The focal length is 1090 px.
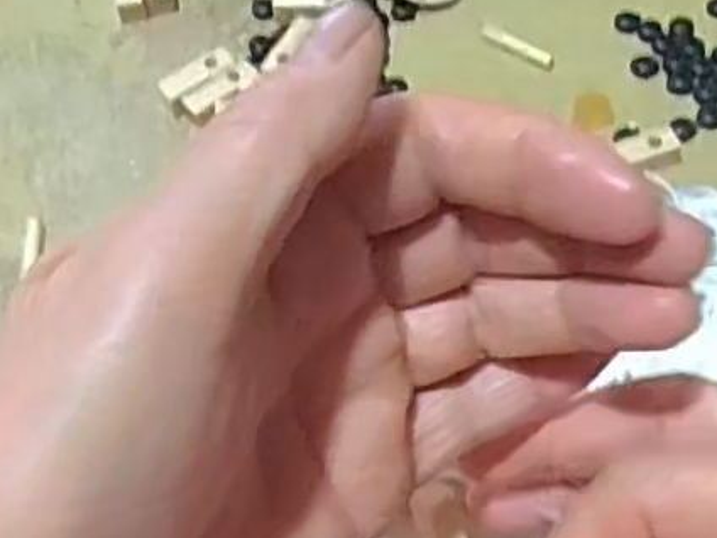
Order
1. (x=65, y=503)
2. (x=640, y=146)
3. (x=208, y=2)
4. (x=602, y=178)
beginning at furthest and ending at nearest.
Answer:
(x=208, y=2) > (x=640, y=146) > (x=602, y=178) > (x=65, y=503)

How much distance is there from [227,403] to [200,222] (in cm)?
2.6

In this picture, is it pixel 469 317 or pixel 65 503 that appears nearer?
pixel 65 503

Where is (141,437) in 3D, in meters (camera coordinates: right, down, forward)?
(-0.029, 0.023, 0.149)

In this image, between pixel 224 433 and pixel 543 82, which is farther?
pixel 543 82

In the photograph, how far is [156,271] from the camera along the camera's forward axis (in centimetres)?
15.4

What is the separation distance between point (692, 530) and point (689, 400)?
0.039m

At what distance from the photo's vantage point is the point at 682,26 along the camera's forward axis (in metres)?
0.420

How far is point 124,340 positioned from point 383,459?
72 millimetres

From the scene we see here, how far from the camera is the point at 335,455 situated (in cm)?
20.0

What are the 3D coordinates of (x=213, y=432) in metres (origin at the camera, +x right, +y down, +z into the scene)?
(-0.021, 0.023, 0.158)

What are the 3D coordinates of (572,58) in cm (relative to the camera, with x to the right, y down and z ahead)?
(8.3, -8.1, 41.9)

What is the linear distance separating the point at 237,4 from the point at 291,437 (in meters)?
0.288

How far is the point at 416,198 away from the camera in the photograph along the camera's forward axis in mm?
194

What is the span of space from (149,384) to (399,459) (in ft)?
0.239

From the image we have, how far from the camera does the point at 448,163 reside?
0.624ft

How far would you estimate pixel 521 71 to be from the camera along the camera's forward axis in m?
0.418

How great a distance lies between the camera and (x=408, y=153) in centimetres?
19.0

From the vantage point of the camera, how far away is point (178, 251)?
15.6 cm

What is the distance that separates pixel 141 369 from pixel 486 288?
0.085 meters

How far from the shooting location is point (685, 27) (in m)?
0.419

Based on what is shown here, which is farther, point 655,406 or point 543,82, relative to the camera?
point 543,82

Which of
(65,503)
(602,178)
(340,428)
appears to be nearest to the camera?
(65,503)
